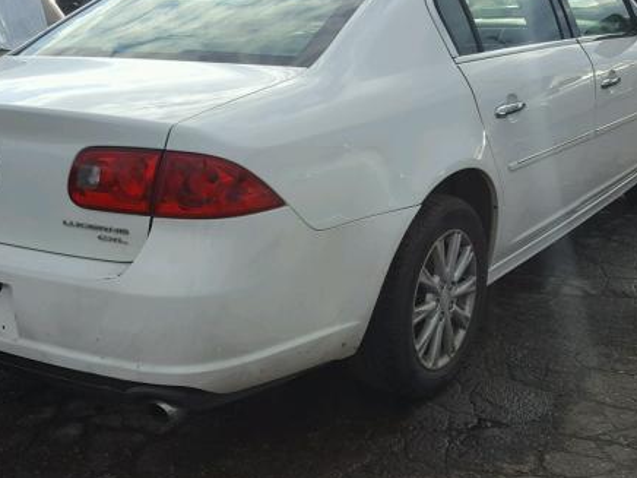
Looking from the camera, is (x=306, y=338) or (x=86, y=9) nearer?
(x=306, y=338)

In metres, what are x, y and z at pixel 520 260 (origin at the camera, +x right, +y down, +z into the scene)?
(0.85, 0.09, 3.90)

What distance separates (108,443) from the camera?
308 cm

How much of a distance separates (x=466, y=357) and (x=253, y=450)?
39.6 inches

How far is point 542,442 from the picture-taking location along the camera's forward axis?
3033mm

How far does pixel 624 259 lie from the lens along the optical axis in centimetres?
483

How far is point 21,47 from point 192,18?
77 centimetres

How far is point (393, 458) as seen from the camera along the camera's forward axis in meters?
2.96

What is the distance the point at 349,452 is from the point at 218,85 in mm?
1239

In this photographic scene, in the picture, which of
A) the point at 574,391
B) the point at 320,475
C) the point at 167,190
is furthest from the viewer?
the point at 574,391

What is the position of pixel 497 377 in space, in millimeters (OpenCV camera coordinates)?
(675, 524, 3508)

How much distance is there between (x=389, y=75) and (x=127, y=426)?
1.49 m

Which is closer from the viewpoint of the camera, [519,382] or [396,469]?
[396,469]

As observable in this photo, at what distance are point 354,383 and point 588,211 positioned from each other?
1.71 meters

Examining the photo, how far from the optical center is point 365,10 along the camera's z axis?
3.08 metres

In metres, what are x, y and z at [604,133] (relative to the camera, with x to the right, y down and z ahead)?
(1.34, -0.49, 4.38)

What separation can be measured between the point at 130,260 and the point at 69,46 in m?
1.35

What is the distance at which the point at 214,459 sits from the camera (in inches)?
117

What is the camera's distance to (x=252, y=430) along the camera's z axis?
315cm

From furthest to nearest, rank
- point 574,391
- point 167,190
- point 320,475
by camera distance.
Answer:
point 574,391, point 320,475, point 167,190

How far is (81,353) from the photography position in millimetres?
2513

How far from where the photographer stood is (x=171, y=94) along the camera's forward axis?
2649mm
